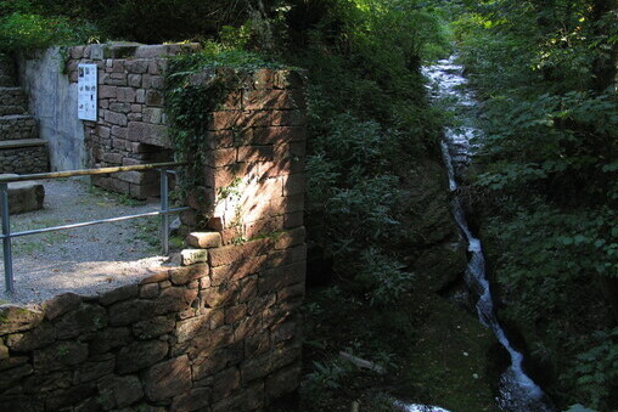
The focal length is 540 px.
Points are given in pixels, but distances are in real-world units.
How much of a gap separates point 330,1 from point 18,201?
27.3 feet

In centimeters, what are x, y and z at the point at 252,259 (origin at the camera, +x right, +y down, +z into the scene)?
(-61, 57, 578)

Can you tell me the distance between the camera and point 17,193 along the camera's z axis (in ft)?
22.4

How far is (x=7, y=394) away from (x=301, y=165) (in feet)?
11.7

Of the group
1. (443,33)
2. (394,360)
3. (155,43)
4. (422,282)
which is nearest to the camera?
(394,360)

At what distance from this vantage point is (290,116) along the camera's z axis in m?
5.92

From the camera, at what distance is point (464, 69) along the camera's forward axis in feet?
61.5

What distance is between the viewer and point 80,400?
14.9 ft

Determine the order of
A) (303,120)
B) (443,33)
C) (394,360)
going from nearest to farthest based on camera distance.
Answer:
(303,120) → (394,360) → (443,33)

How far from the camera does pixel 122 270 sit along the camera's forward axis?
4.99m

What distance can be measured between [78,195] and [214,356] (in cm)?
384

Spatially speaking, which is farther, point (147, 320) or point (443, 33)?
point (443, 33)

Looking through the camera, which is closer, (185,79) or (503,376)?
(185,79)

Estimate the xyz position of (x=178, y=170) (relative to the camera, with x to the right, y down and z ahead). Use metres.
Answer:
(-1.39, -0.38, 5.72)

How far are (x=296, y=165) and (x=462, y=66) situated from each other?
15.2 meters

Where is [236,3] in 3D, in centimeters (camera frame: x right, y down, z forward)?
(-149, -419, 1109)

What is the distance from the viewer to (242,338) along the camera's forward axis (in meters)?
5.80

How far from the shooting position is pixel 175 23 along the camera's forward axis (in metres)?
10.9

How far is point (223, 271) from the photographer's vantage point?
5508mm

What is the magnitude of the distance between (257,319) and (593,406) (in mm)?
3692

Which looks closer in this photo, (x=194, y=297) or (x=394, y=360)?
(x=194, y=297)

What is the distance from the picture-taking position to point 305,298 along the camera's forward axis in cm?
803

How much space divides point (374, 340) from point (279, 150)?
10.7 ft
